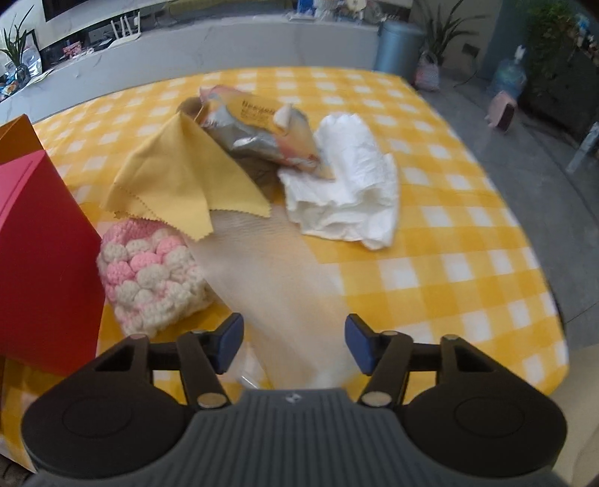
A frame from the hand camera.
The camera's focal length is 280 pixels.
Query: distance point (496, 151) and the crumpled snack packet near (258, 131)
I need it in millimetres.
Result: 1404
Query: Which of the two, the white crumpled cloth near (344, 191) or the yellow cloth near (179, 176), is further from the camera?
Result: white crumpled cloth
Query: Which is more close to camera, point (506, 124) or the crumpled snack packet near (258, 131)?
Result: crumpled snack packet near (258, 131)
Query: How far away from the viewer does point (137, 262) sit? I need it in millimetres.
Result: 159
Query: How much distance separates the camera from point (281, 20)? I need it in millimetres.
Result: 1106
